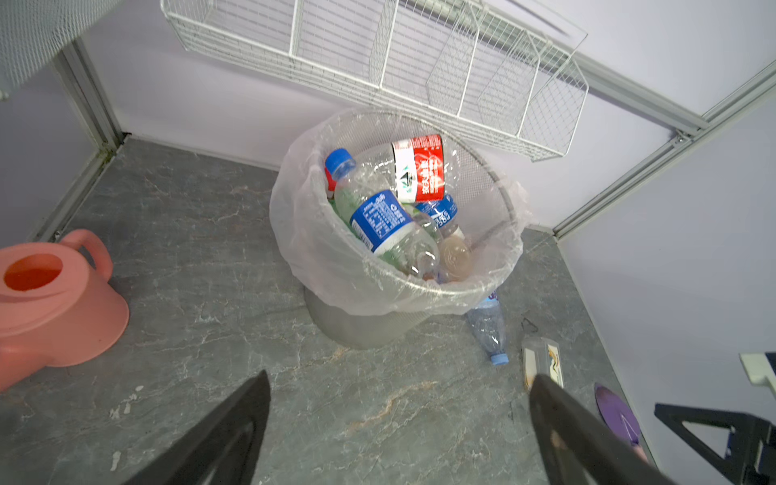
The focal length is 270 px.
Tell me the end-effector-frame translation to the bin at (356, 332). Left by 0.052m, down by 0.214m and forward by 0.244m.
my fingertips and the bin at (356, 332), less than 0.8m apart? Yes.
